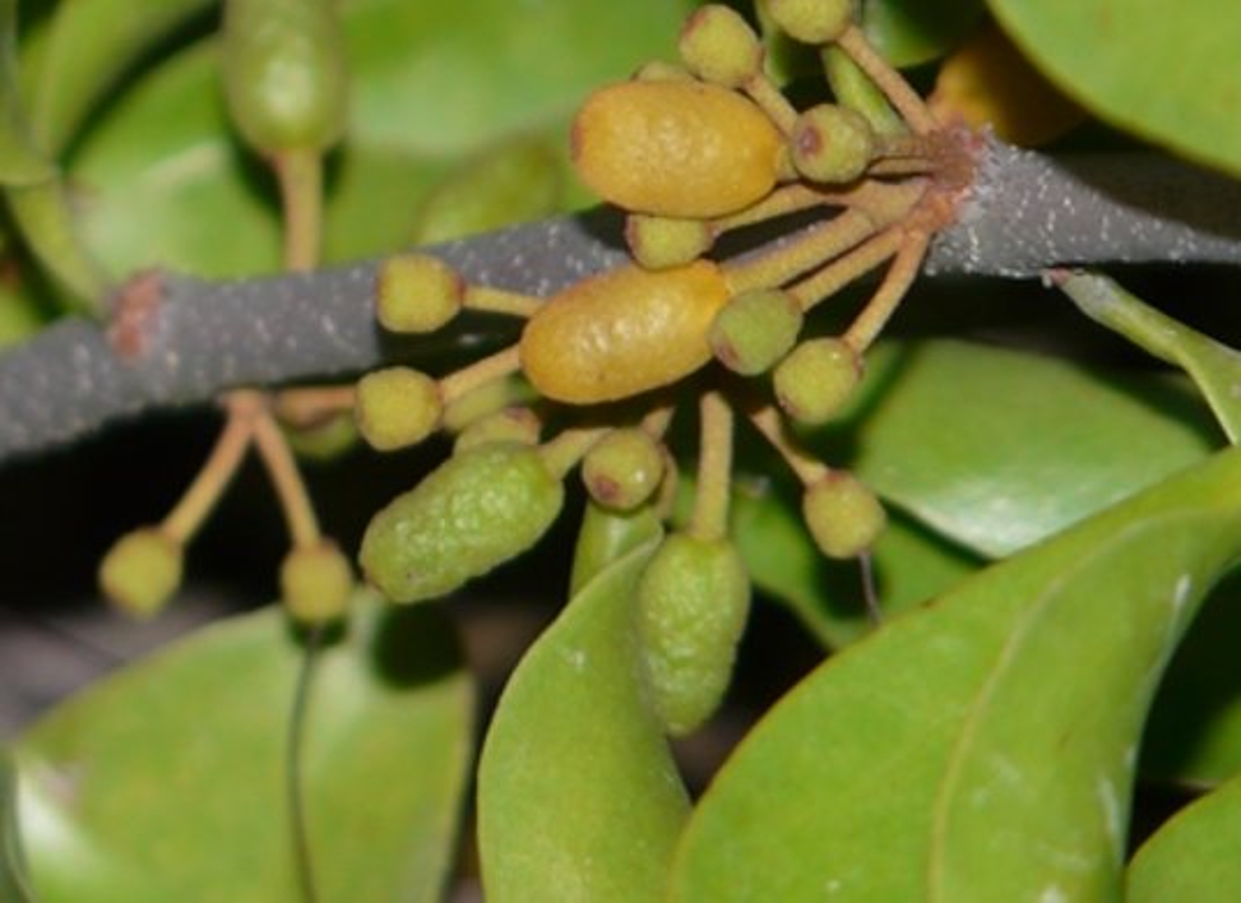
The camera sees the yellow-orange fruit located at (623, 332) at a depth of 0.14 m.
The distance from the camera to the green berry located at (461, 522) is 0.15 m.
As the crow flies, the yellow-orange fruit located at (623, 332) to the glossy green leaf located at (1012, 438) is 0.03 m.
